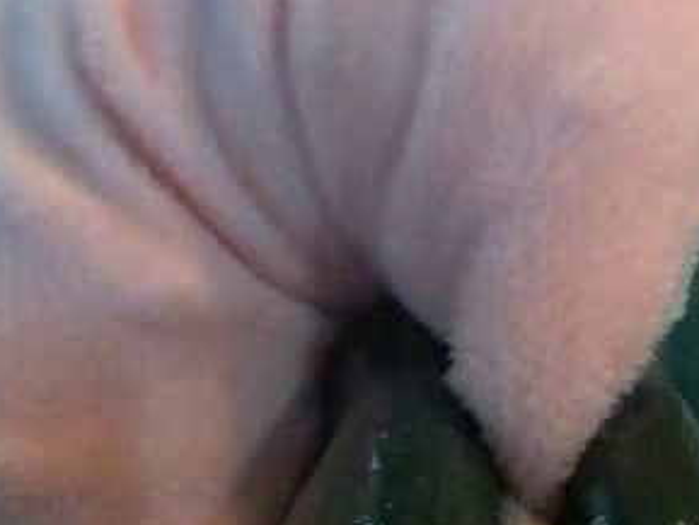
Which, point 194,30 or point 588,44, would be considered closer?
point 588,44

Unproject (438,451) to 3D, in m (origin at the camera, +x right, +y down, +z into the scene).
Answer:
(0.006, 0.013, 0.069)

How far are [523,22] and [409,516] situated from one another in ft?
0.127

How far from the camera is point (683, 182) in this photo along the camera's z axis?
2.83 inches

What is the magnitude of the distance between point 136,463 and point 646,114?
0.052 meters

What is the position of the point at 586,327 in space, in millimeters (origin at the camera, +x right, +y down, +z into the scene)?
(17, 5, 68)

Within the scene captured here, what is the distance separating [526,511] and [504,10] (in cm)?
3.8

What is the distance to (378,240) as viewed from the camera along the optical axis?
8.7 centimetres

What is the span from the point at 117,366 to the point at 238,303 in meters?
0.013

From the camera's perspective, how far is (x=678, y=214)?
71mm

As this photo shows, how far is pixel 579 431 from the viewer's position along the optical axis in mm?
67

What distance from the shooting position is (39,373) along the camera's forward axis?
87 mm

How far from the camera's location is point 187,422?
0.299 feet

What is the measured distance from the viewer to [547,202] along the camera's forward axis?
71 millimetres

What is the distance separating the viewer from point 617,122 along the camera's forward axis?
0.237 ft

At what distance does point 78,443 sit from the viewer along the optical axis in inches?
3.41

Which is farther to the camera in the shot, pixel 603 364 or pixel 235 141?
pixel 235 141

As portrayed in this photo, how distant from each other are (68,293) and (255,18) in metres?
0.030

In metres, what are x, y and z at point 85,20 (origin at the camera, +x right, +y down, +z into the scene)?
(-0.026, -0.024, 0.100)
